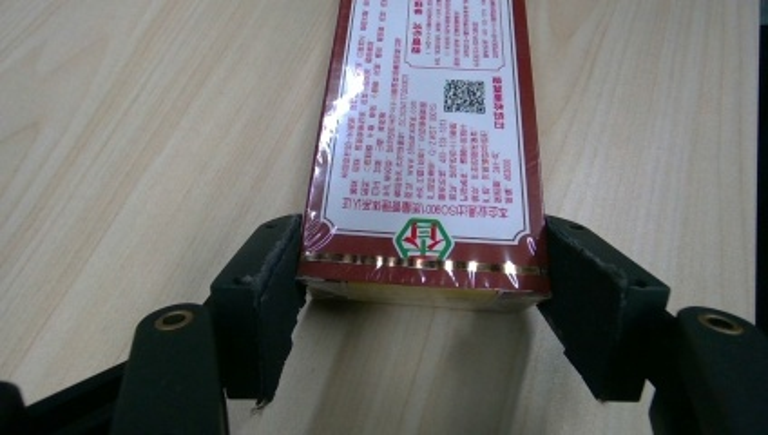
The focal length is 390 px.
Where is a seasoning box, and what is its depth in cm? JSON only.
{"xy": [424, 211], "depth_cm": 8.5}
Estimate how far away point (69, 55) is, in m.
0.152
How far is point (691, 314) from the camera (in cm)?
6.3
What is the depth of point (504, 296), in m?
0.084
